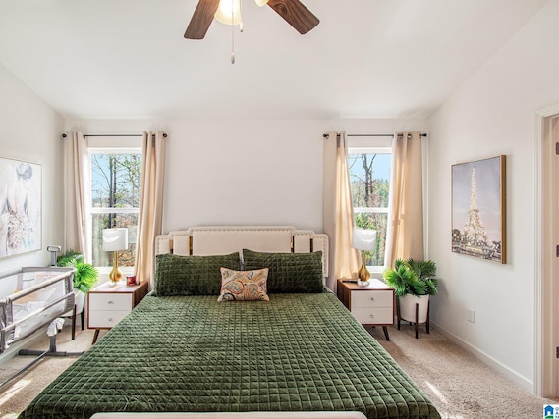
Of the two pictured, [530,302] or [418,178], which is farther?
[418,178]

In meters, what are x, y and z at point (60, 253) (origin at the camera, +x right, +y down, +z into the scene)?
(-2.54, 0.51, 3.36)

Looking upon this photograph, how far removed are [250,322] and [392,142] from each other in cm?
269

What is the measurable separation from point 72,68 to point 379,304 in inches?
147

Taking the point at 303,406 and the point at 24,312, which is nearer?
the point at 303,406

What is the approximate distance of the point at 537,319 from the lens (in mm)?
2347

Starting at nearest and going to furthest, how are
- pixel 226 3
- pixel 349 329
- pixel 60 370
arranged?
pixel 226 3 → pixel 349 329 → pixel 60 370

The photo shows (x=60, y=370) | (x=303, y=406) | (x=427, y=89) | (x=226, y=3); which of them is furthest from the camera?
(x=427, y=89)

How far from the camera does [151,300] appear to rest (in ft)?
8.58

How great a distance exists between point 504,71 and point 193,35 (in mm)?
2554

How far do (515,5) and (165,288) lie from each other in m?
3.60

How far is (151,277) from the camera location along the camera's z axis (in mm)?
3397

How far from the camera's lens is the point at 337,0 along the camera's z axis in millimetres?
2175

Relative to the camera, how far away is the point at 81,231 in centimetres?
338

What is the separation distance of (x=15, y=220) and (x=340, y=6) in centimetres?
336

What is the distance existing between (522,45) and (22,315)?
453cm

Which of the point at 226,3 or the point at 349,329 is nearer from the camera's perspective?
the point at 226,3

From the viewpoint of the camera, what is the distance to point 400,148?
362 centimetres

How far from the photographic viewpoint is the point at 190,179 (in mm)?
3517

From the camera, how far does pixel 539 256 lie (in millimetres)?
2331

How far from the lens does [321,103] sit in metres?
3.33

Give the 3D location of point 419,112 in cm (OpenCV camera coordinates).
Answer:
(164, -114, 358)

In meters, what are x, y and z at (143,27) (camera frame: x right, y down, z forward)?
(-1.06, -1.42, 2.29)
